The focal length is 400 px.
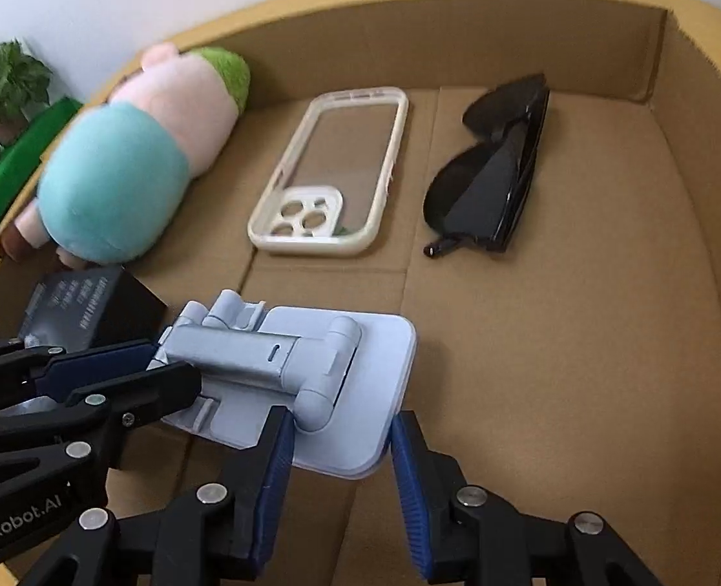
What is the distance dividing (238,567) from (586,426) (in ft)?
0.442

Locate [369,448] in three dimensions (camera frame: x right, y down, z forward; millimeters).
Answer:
(3, 48, 116)

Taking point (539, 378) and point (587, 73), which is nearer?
point (539, 378)

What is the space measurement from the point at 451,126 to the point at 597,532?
0.237 metres

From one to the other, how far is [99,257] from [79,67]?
1001 millimetres

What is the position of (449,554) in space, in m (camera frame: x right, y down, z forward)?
(0.018, 0.050, 0.064)

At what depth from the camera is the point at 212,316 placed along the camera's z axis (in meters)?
0.161

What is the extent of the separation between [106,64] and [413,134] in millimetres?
993

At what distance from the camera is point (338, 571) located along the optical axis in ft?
0.415

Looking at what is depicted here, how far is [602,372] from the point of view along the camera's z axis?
142mm

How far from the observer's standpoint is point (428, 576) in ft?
0.208

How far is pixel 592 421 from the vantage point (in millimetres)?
133

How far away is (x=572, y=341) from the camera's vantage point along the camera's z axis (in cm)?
15.2

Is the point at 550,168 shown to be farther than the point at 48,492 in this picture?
Yes

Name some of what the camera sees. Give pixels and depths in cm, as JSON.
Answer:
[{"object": "cardboard box", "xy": [662, 351], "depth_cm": 13.8}, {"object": "black charger box", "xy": [94, 305], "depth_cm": 16.8}, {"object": "cream phone case", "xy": [333, 176], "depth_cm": 23.7}, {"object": "pale blue folded phone stand", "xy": [287, 376], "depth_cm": 13.0}]

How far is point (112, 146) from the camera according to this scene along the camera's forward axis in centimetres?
18.9

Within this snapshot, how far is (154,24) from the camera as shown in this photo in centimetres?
66.1

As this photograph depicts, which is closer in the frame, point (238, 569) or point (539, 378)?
point (238, 569)
